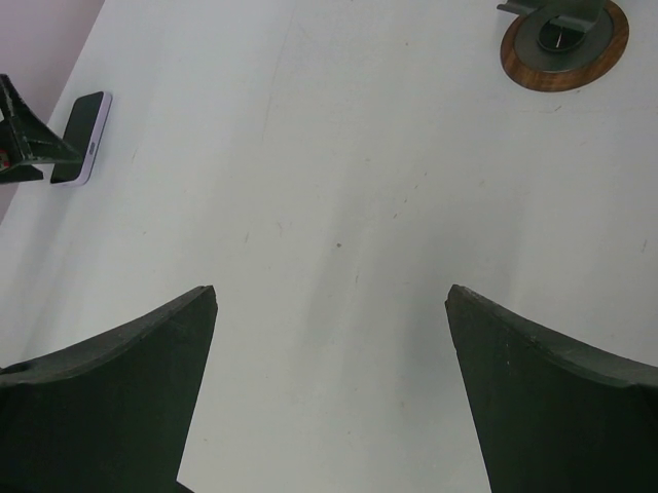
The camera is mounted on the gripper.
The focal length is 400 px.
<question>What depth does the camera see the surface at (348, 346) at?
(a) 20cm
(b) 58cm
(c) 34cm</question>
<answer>c</answer>
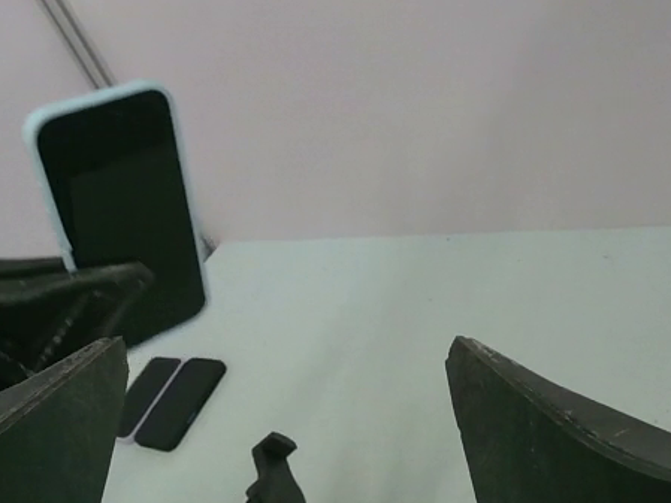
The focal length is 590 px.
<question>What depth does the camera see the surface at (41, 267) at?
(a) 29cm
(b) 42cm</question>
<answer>a</answer>
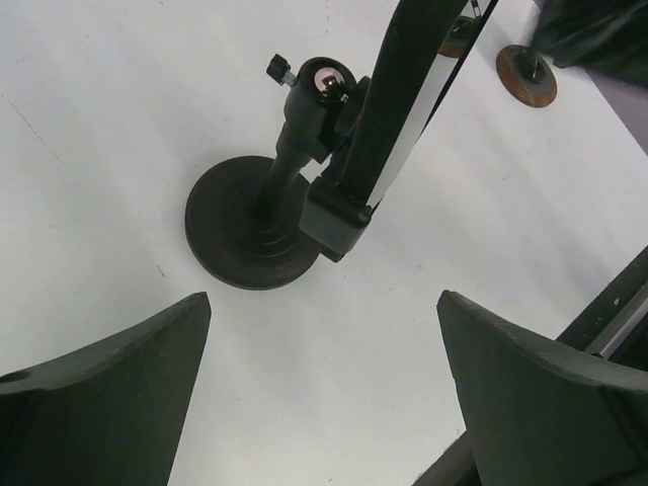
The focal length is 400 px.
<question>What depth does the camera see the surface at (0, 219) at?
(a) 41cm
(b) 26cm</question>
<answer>b</answer>
